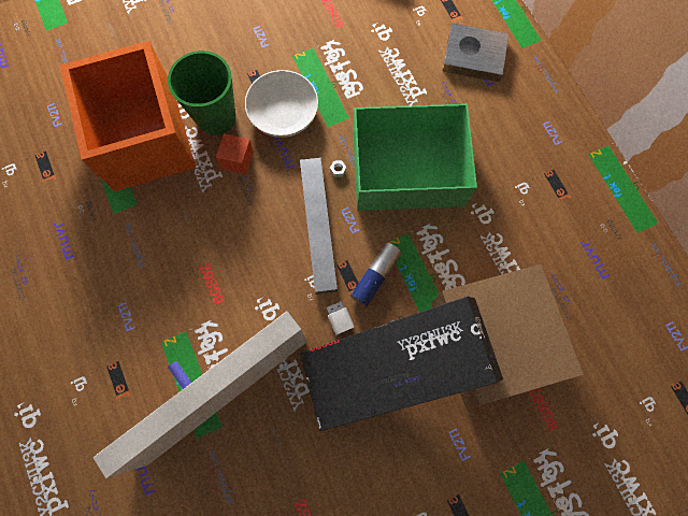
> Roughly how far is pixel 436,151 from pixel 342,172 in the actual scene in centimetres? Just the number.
11.4
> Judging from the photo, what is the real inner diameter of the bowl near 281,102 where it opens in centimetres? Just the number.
8.1
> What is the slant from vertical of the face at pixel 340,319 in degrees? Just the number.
90
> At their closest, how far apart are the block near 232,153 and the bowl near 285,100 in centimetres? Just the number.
1.8
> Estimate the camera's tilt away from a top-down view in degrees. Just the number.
15
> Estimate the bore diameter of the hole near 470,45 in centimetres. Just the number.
2.6
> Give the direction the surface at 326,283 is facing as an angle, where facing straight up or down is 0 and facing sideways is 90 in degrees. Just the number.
0
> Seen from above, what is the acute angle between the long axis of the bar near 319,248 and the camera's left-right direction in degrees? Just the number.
83
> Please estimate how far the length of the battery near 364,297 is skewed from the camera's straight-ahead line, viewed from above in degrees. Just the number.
31
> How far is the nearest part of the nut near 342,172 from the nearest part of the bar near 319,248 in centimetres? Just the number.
0.9
